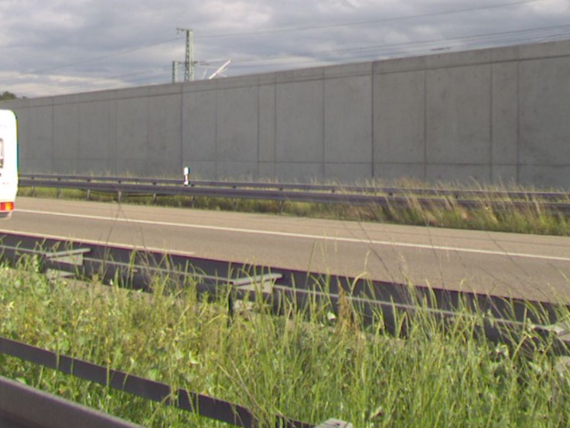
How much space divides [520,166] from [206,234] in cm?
1263

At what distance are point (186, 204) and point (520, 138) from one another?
11448mm

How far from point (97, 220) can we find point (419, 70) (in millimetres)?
17270

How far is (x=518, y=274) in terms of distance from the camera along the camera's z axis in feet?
35.6

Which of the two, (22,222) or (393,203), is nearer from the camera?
(22,222)

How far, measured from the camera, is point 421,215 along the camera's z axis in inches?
802

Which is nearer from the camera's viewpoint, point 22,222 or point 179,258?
point 22,222

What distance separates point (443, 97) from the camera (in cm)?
2647

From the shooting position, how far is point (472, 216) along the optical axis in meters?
19.7

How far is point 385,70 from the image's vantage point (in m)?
27.8

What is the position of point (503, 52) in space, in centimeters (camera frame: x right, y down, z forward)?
(706, -510, 2503)

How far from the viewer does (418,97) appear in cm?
2704

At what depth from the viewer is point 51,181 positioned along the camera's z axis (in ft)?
36.7

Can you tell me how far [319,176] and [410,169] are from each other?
155 inches

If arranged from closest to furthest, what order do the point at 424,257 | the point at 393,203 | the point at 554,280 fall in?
the point at 554,280 < the point at 424,257 < the point at 393,203

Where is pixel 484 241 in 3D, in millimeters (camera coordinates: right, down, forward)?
(3950, 507, 15756)

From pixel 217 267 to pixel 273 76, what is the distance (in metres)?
21.0

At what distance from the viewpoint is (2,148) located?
10.8 metres

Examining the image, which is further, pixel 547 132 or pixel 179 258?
pixel 547 132

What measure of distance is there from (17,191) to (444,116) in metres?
18.3

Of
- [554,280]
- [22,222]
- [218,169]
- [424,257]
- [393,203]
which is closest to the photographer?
[554,280]

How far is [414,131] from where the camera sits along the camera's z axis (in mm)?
27236

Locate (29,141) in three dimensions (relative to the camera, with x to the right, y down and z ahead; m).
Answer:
(-3.80, -1.04, 11.18)
